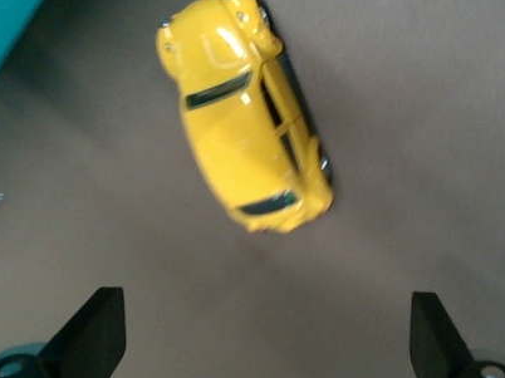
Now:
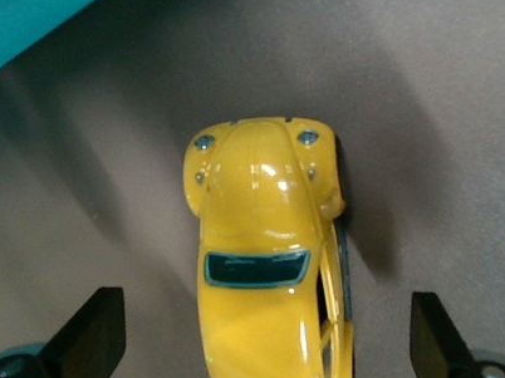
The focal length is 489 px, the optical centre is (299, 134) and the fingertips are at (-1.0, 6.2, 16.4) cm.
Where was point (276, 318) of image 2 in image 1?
[237, 116]
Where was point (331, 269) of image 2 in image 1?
[276, 83]
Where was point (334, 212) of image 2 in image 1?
[271, 46]
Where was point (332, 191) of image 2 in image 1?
[261, 27]
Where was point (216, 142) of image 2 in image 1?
[173, 20]
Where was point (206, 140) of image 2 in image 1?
[166, 21]
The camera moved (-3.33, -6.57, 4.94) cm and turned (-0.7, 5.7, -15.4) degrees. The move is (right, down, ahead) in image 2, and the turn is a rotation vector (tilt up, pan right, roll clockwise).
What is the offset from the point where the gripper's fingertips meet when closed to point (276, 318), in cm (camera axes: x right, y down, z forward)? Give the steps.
In image 1: (237, 116)
Lens distortion: small
With the camera's turn undone = (237, 116) rotated by (0.7, -5.7, 15.4) degrees = (195, 87)
Shift in y = 87 - 318 = -231 px
Pixels from centre = 87 - 134 = -47 px
Depth = (focal length * move down - pixels from centre * move ahead) / shift = (489 * (-6.57) - (-47) * 4.94) / (-231) = (-3212.73 - (-232.18)) / (-231) = -2980.55 / (-231) = 12.9 cm
Right of the camera = (x - centre x) * depth / focal length = (276 - 299) * 12.9 / 489 = -0.6 cm
Down from the camera = (y - centre y) * depth / focal length = (318 - 134) * 12.9 / 489 = 4.9 cm
From the fingertips = (right, down, depth) - fingertips = (-0.6, 4.9, 12.9) - (-1.0, 6.2, 16.4) = (0.4, -1.3, -3.5) cm
Between the fingers? maybe
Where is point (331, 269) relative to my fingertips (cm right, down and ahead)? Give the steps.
In image 1: (276, 83)
Lens distortion: small
With the camera's turn undone = (276, 83) rotated by (0.7, -5.7, 15.4) degrees = (243, 66)
Shift in y = 66 - 269 = -203 px
Pixels from centre = 66 - 134 = -68 px
Depth = (focal length * move down - pixels from centre * move ahead) / shift = (489 * (-6.57) - (-68) * 4.94) / (-203) = (-3212.73 - (-335.92)) / (-203) = -2876.81 / (-203) = 14.2 cm
Right of the camera = (x - centre x) * depth / focal length = (331 - 299) * 14.2 / 489 = 0.9 cm
Down from the camera = (y - centre y) * depth / focal length = (269 - 134) * 14.2 / 489 = 3.9 cm
From the fingertips = (right, down, depth) - fingertips = (0.9, 3.9, 14.2) - (-1.0, 6.2, 16.4) = (1.9, -2.3, -2.2) cm
Between the fingers? no
